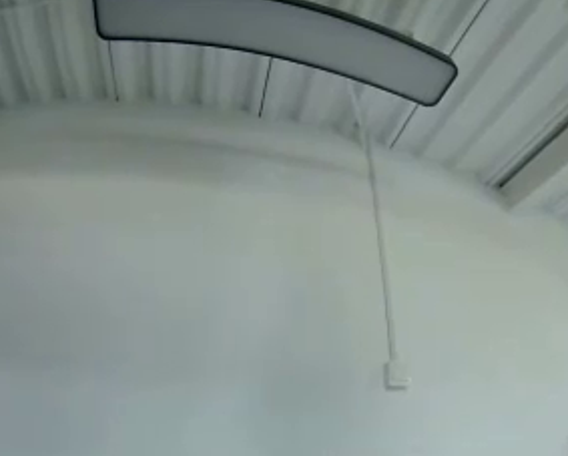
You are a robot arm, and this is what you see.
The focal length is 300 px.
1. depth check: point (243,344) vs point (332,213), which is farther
Point (332,213)
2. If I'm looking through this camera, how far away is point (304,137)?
1.53 metres
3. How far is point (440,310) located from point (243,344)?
0.79 metres
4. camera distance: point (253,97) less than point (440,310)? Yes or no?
No
